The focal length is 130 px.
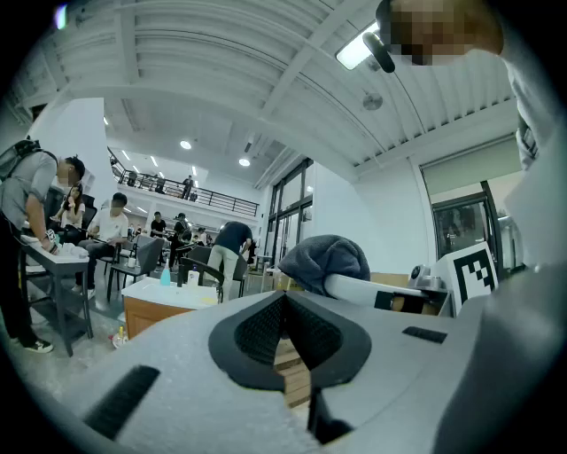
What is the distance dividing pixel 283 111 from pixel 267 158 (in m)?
4.347

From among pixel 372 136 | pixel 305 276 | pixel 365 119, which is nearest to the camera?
pixel 305 276

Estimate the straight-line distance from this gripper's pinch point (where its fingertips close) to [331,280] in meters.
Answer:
0.066

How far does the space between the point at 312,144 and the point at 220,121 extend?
148.25 inches

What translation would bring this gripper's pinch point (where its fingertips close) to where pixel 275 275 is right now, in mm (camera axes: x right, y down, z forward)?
(-168, 1119, 2823)

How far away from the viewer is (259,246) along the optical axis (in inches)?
241.29

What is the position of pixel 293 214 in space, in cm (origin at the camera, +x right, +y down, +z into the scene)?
(42.5, -36.7, 485.1)

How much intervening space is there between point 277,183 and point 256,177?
4.055 feet

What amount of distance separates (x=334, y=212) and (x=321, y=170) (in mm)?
1388

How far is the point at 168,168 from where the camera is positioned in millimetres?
4865

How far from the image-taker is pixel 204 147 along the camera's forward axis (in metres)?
4.706

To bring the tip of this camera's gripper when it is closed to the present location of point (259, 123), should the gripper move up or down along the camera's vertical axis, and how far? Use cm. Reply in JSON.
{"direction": "up", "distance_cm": 134.4}

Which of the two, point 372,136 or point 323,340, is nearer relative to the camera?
point 323,340

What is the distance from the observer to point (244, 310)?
7.4 centimetres

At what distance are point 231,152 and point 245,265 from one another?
199.48 inches

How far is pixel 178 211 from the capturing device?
5.380m

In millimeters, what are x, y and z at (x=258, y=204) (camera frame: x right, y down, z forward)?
(-1336, -1109, 7368)

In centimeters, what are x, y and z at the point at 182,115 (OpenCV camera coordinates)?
(-332.4, -364.4, 310.2)

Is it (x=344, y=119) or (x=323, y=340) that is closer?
(x=323, y=340)

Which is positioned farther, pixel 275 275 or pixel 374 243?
pixel 275 275

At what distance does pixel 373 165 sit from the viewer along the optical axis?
204.7cm

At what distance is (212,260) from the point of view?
169.0 centimetres

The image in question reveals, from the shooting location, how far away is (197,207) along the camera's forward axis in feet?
19.076

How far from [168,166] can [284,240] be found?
6.339 metres

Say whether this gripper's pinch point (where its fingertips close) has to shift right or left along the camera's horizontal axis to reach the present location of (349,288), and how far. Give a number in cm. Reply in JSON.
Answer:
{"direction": "right", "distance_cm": 6.6}

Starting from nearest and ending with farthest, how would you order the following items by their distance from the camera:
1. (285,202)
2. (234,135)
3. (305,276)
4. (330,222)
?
(305,276) < (330,222) < (234,135) < (285,202)

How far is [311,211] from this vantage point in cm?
404.2
